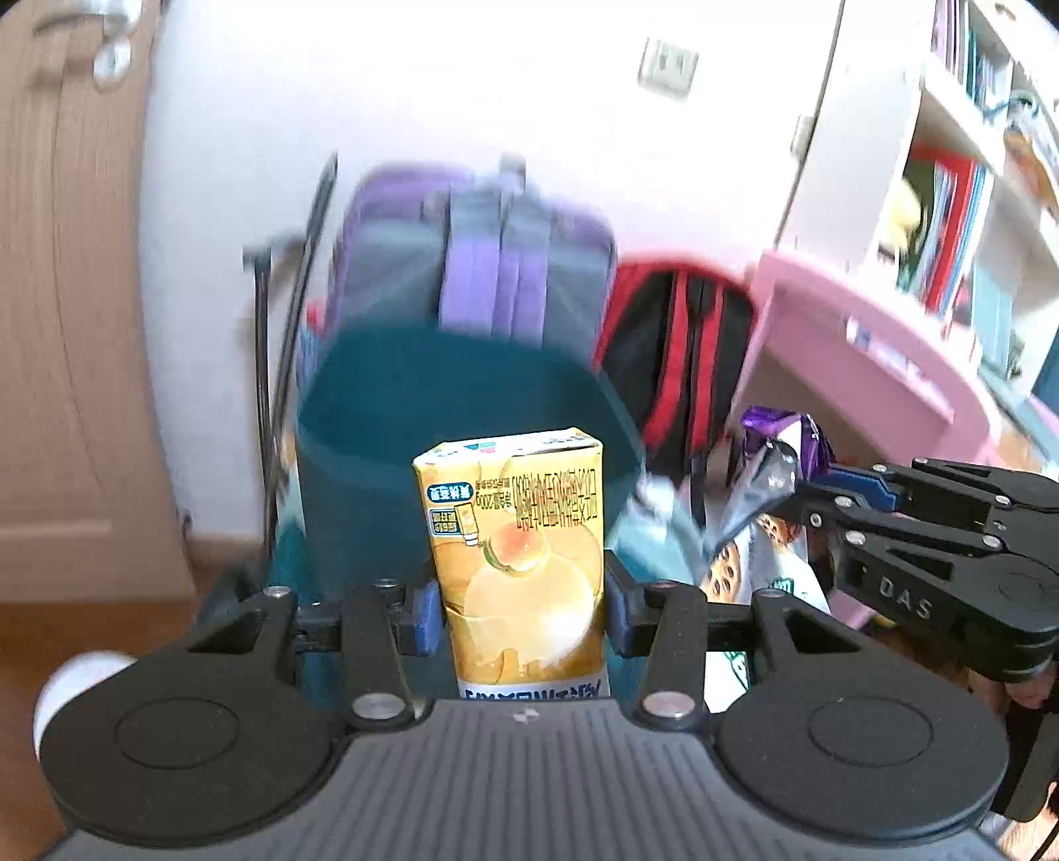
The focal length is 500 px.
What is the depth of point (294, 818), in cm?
3.7
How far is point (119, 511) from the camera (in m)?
0.63
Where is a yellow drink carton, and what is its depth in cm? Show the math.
Location: (513, 509)
Opposite edges: (437, 575), (602, 561)
Apparent size = sqrt((602 - 437)^2 + (575 - 561)^2) = 166 px
True size: about 3.7 cm
Distance = focal length * true size / apparent size = 500 * 3.7 / 166 = 11.1 cm
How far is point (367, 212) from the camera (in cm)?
42.8
